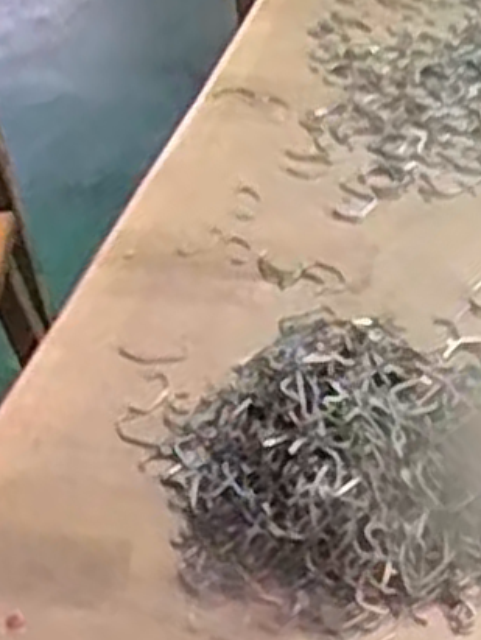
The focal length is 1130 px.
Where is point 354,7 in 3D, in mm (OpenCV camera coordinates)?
(103, -278, 1049)

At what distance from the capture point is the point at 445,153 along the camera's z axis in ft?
2.755

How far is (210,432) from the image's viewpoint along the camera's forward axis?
63.9 centimetres

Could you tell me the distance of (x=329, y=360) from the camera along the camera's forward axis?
1.875 ft

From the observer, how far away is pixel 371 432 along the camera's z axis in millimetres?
554

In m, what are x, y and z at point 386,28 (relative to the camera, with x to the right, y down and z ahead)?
(0.127, -0.249, 1.006)

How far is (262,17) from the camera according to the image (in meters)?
1.049

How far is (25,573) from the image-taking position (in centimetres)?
57.6

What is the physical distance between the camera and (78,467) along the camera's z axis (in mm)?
630

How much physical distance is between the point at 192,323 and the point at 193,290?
3.6cm

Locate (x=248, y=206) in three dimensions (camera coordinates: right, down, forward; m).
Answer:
(0.006, -0.080, 0.820)

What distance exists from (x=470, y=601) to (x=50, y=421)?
267mm

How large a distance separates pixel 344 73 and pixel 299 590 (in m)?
0.530

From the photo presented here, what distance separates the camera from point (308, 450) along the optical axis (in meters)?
0.551

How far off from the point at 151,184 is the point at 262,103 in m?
0.125

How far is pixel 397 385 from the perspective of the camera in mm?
580
